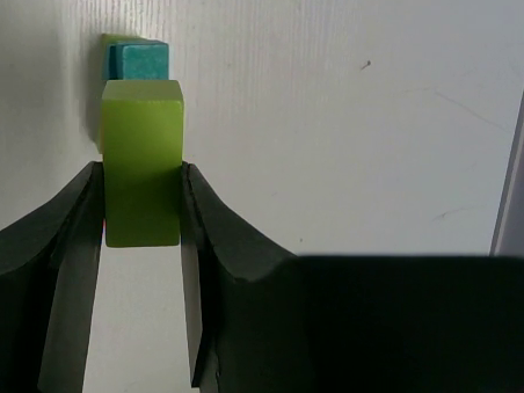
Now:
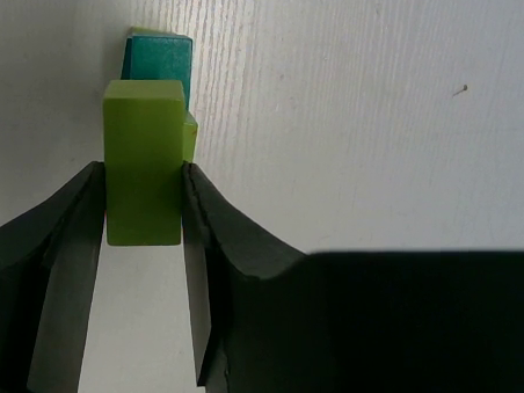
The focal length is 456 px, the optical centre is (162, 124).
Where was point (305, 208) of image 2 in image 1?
[256, 172]
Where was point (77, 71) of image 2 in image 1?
[58, 75]
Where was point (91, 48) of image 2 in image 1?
[69, 54]
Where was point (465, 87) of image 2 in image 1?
[369, 62]
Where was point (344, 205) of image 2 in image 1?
[286, 166]
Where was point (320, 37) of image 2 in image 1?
[256, 31]
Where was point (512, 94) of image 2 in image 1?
[403, 65]
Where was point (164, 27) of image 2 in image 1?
[130, 32]
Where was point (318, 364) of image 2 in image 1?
on the gripper
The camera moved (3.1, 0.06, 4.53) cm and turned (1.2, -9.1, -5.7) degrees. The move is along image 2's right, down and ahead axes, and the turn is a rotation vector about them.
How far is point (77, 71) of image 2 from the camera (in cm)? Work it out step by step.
Same point in image 1: (58, 75)
Lens distortion: small
Without the rotation = (58, 75) rotated by (-1.2, 9.1, 5.7) degrees = (137, 79)
Parallax in x = 137 − 77 = 60 px
Pixels from centre = 137 − 162 = -25 px
Depth = (focal length × move right − pixels from centre × move ahead) / parallax = (456 × 3.1 − (-25) × 4.53) / 60 = (1413.6 − (-113.25)) / 60 = 1526.85 / 60 = 25.4 cm
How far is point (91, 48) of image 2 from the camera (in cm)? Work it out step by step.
Same point in image 1: (69, 54)
Lens distortion: small
Without the rotation = (69, 54) rotated by (-1.2, 9.1, 5.7) degrees = (149, 60)
Parallax in x = 149 − 91 = 58 px
Pixels from centre = 149 − 162 = -13 px
Depth = (focal length × move right − pixels from centre × move ahead) / parallax = (456 × 3.1 − (-13) × 4.53) / 58 = (1413.6 − (-58.89)) / 58 = 1472.49 / 58 = 25.4 cm
